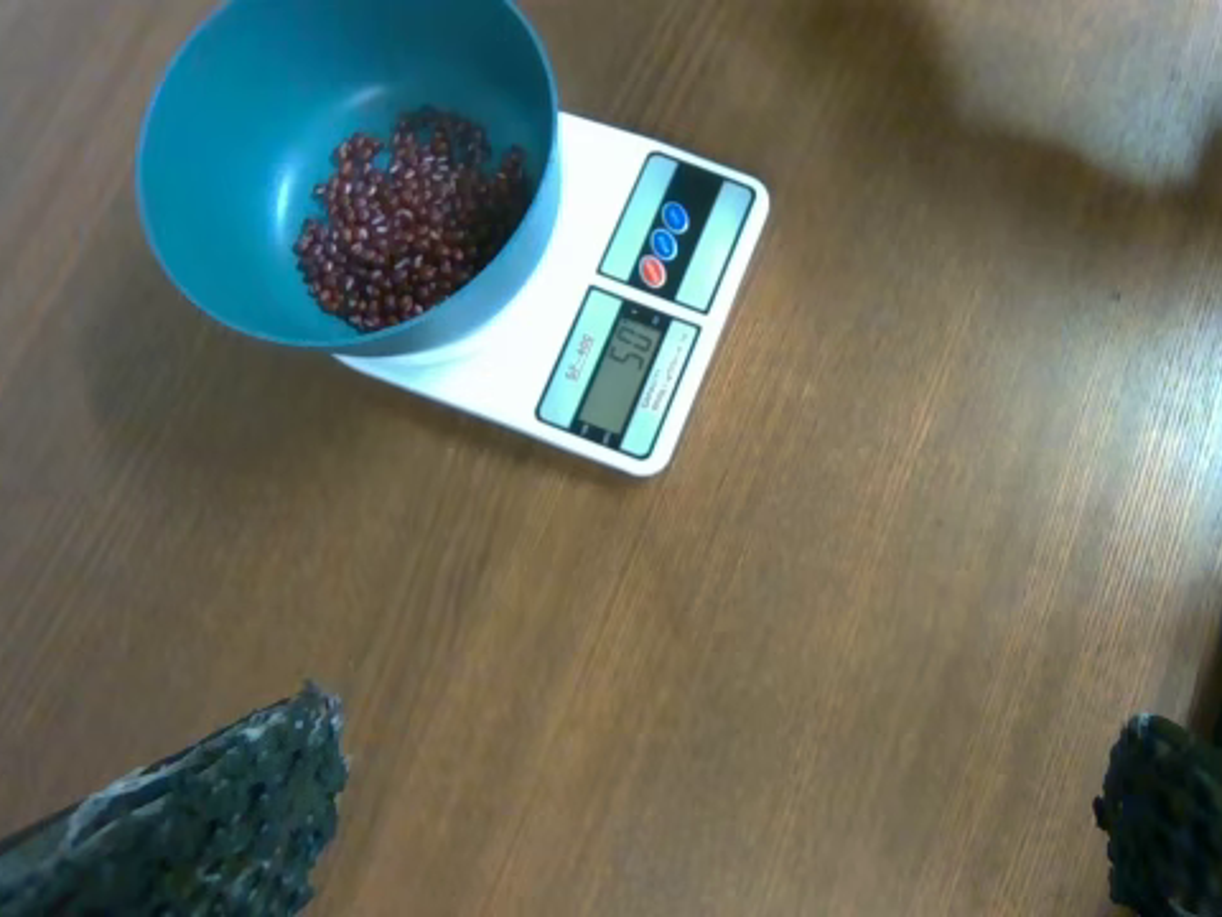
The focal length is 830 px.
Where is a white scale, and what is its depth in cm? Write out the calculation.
Position in the image: (579, 370)
Edges: (500, 423), (614, 129)
Apparent size = √((614 - 500)² + (423 - 129)²) = 315 px
Physical size ≈ 15.3 cm
Distance = focal length · physical size / apparent size = 830 · 15.3 / 315 = 40.3 cm
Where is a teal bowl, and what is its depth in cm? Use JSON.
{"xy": [296, 72], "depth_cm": 36.1}
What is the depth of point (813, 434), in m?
0.38
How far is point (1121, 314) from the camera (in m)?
0.39
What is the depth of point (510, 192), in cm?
37.3
